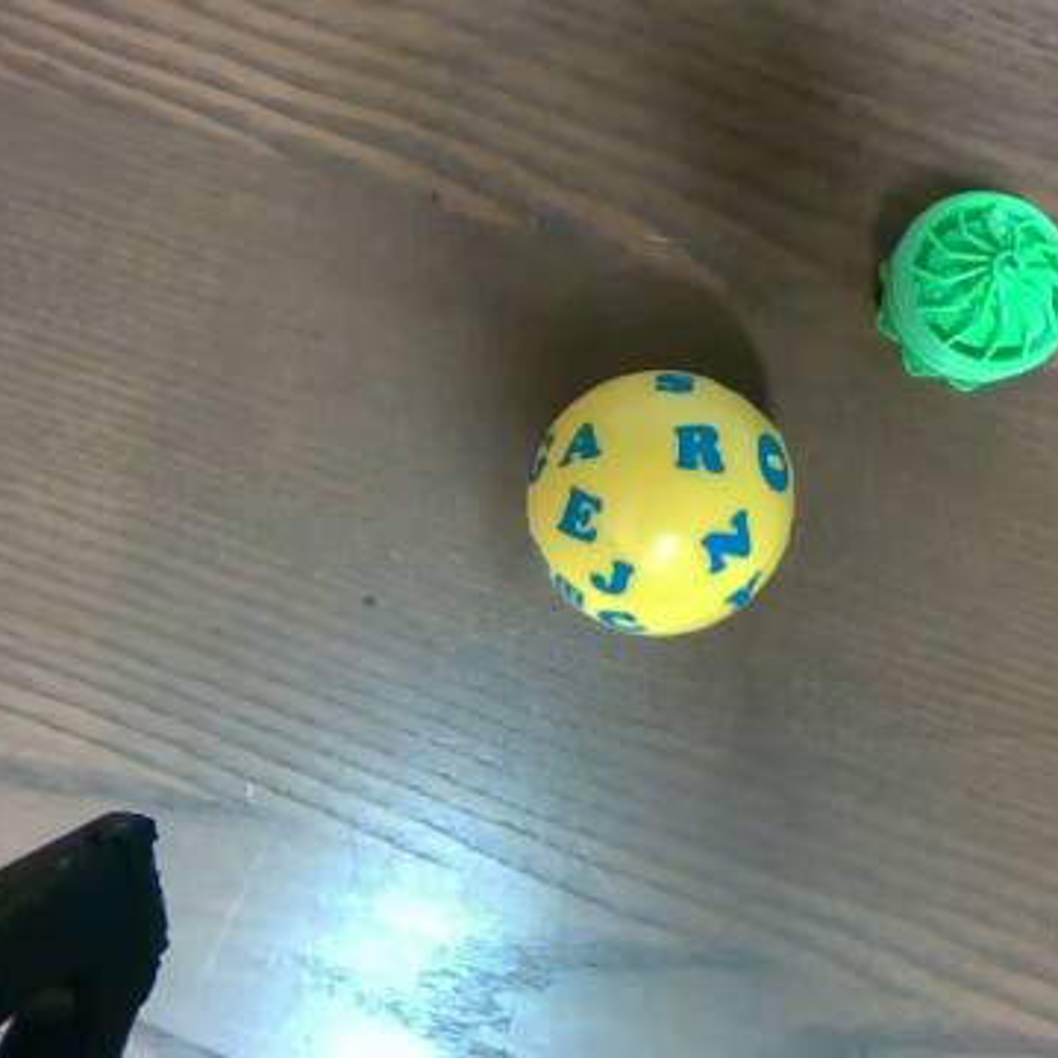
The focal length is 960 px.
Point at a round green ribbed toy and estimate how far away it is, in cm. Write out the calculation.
Pixel: (980, 310)
Endpoints: (978, 192), (978, 383)
Apparent size = 383 - 192 = 191 px
True size: about 5.3 cm
Depth = focal length * true size / apparent size = 960 * 5.3 / 191 = 26.6 cm
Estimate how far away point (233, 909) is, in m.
0.265
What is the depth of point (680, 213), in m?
0.282
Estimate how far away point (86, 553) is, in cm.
26.9
